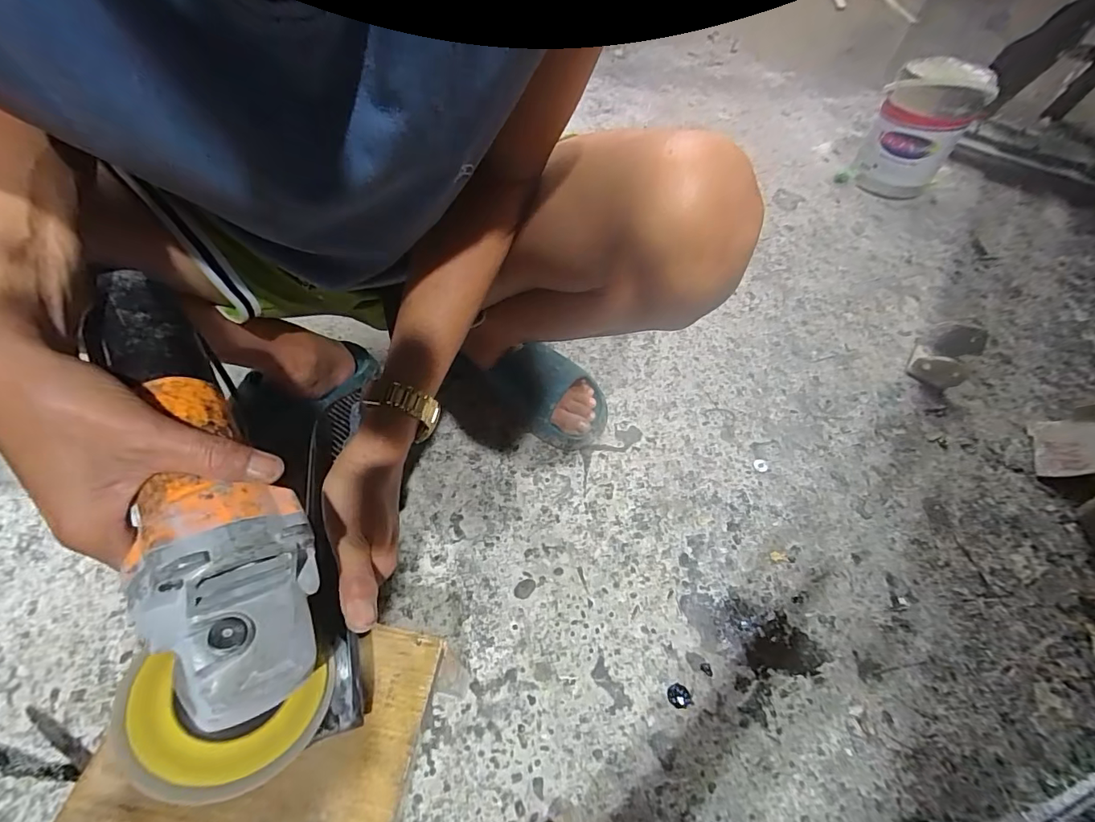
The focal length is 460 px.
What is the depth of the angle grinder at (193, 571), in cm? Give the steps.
Endpoints: (143, 273), (180, 804)
Physical size ≈ 28.4 cm
Size in the image = sqrt((180 - 143)^2 + (804 - 273)^2) = 532 px
Distance from the camera = focal length * physical size / size in the image = 460 * 28.4 / 532 = 24.6 cm
